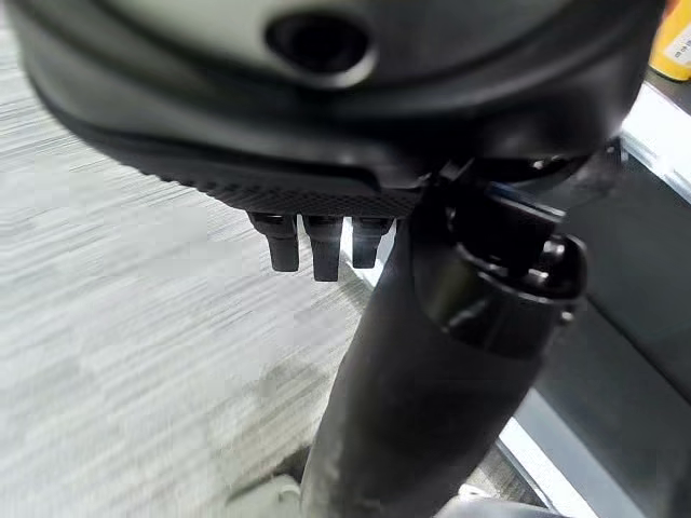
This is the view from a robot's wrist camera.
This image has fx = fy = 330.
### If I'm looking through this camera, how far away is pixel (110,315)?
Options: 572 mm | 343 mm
572 mm

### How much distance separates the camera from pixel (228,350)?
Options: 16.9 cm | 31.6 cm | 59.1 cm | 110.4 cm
59.1 cm

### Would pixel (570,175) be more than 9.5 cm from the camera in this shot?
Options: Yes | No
No

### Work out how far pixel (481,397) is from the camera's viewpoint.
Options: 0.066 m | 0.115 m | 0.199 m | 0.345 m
0.066 m

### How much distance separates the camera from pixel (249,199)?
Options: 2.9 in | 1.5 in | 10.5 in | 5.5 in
2.9 in

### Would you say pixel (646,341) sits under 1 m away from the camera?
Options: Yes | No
Yes

